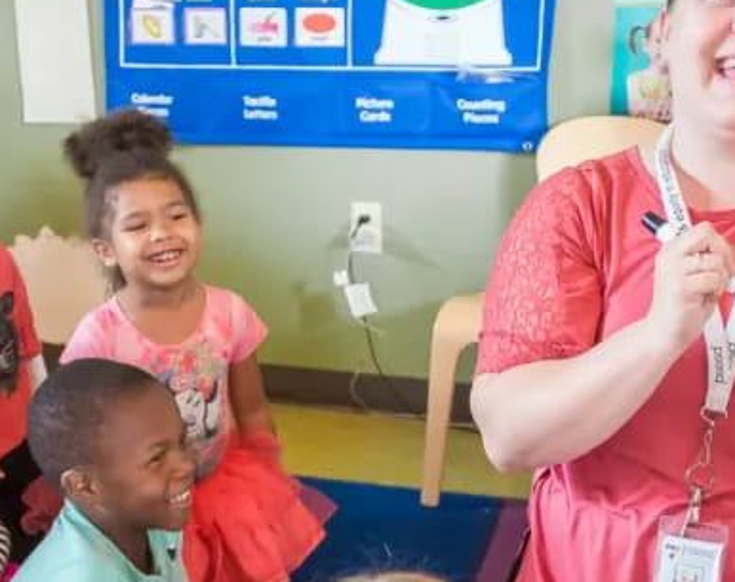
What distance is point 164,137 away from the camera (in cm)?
234

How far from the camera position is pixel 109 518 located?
4.49 feet

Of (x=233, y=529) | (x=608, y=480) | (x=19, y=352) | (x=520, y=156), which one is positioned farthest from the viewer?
(x=520, y=156)

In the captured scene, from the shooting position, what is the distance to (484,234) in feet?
9.61

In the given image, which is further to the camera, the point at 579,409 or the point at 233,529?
the point at 233,529

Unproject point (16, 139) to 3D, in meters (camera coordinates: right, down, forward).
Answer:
(-1.03, -0.44, 3.30)

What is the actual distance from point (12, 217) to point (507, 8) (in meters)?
1.58

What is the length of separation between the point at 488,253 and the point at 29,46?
1.43 metres

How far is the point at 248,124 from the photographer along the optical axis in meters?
3.07

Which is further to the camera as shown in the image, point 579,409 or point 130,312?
point 130,312

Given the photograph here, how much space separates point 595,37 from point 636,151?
150 centimetres

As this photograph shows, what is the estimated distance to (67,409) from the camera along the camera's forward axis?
1.38 m

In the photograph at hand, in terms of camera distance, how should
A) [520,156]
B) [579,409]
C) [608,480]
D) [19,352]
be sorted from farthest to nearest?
[520,156], [19,352], [608,480], [579,409]

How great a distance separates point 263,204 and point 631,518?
200 centimetres

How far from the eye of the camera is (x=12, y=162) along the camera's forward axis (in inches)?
131

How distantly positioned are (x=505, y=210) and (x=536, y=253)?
5.47 feet

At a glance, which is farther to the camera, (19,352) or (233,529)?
(19,352)

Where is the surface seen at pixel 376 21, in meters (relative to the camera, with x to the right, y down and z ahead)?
(0.02, -0.67, 2.89)

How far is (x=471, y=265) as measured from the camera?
9.72ft

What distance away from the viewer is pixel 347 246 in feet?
10.0

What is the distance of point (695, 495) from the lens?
4.02 feet

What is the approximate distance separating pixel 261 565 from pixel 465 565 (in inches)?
18.5

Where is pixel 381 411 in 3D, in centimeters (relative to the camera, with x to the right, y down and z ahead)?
(4, 35, 314)
